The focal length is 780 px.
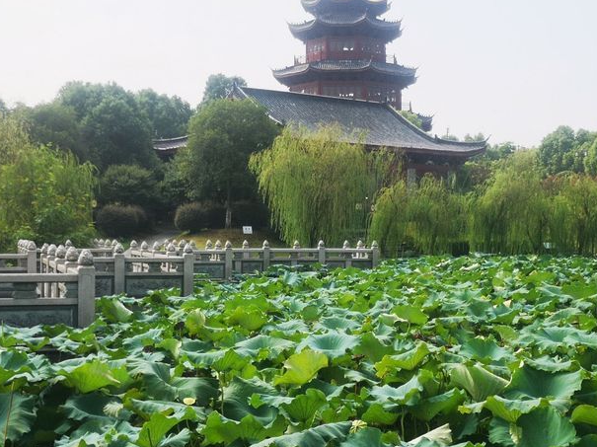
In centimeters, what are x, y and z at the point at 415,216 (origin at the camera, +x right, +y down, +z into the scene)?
(269, -16, 1779)

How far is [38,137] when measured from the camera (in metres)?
30.1

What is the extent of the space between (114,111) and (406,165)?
12.9 meters

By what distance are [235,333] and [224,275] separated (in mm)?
9881

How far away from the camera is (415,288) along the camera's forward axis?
294 inches

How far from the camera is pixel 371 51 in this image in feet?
130

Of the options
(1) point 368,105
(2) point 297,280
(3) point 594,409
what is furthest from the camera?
(1) point 368,105

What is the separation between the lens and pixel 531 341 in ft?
12.4

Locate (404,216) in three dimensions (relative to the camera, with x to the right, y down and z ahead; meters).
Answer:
(2.42, -0.16, 17.83)

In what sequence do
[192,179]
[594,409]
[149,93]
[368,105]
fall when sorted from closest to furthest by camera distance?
[594,409] → [192,179] → [368,105] → [149,93]

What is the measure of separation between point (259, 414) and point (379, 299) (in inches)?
136

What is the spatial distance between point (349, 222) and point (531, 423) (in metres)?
17.4

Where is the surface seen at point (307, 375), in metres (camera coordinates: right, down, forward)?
(0.03, 0.56, 2.88)

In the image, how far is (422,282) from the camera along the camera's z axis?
8.31 m

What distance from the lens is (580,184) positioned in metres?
18.1

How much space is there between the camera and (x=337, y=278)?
363 inches

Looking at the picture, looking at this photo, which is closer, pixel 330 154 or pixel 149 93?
pixel 330 154

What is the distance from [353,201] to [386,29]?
2179cm

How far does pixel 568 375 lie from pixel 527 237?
51.0 feet

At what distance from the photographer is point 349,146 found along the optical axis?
2030cm

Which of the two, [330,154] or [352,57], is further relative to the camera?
[352,57]

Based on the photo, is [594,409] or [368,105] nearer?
[594,409]

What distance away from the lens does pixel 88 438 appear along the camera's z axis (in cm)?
232
